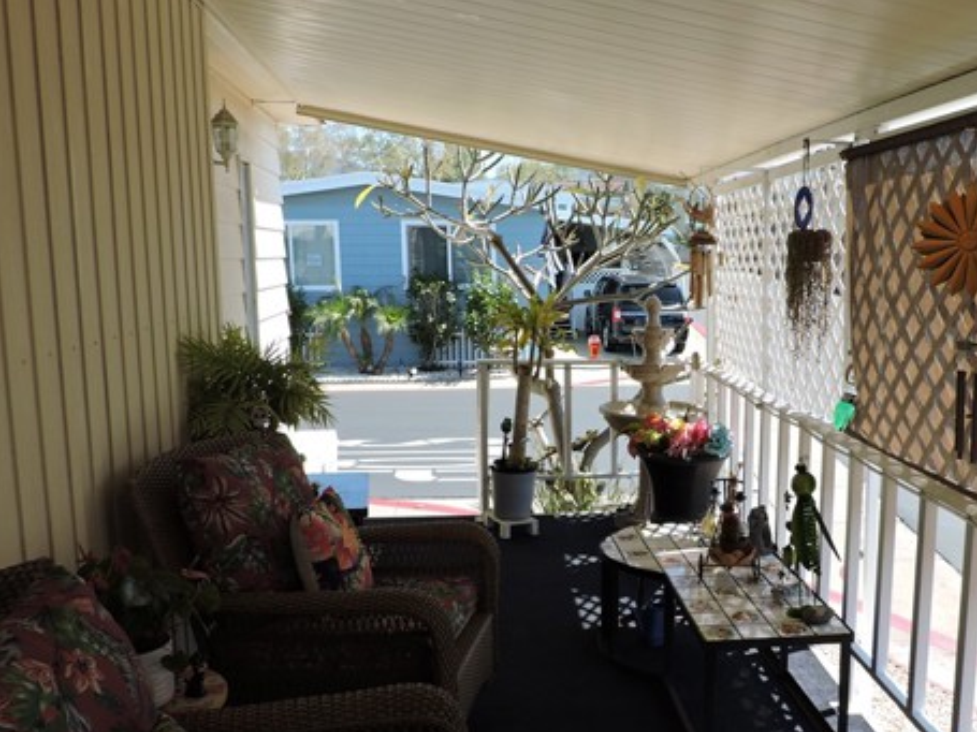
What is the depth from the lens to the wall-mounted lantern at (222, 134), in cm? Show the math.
Edges: (226, 107), (226, 168)
Actual size parallel to the image plane ≈ 28.6 cm
Size in the image = 168 - 107 = 61 px
Focal length ≈ 950 px
Depth = focal length * actual size / size in the image = 950 * 28.6 / 61 = 445.4 cm
